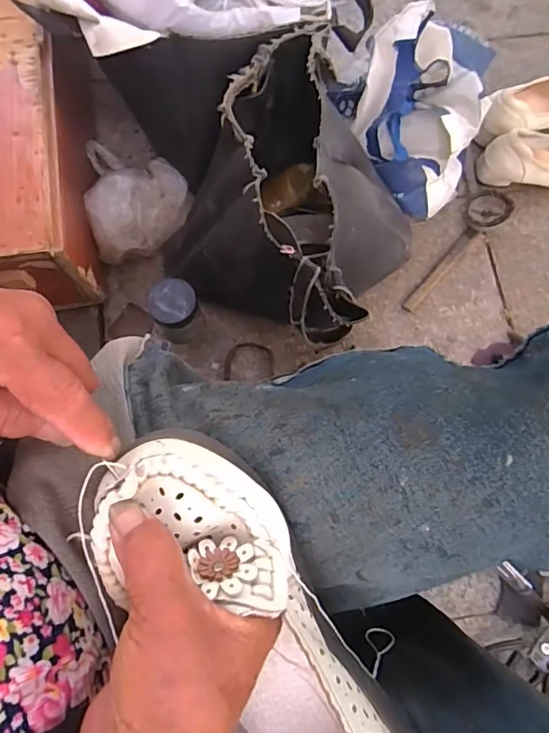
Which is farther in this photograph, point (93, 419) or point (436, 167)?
point (436, 167)

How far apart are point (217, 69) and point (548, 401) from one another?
0.52 metres

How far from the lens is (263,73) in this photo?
536mm

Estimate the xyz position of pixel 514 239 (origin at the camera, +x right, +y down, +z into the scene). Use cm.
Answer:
(36.6, -19.4, 75.7)

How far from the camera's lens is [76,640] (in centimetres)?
22.4

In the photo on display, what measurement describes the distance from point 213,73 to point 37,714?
60.7cm

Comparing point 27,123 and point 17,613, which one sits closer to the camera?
point 17,613

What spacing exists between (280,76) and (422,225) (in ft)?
1.00

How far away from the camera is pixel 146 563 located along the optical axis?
0.644ft

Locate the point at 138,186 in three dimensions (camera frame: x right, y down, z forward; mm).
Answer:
(-188, -248, 681)

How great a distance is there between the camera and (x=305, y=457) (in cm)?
25.2

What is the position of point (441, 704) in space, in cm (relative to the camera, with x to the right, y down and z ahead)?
(10.6, 21.3, 31.3)

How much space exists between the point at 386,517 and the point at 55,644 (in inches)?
6.34

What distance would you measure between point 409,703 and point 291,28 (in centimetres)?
64.2

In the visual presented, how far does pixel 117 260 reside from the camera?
0.69m

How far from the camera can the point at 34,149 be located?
56.0 cm

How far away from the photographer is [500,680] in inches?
13.21

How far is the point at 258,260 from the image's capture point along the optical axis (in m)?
0.52

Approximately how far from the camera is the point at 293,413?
0.27m

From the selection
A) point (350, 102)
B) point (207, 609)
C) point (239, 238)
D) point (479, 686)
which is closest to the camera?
point (207, 609)

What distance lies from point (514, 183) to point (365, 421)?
683mm

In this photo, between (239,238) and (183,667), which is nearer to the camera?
(183,667)

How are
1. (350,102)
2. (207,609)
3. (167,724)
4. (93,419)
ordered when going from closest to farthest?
(167,724) < (207,609) < (93,419) < (350,102)
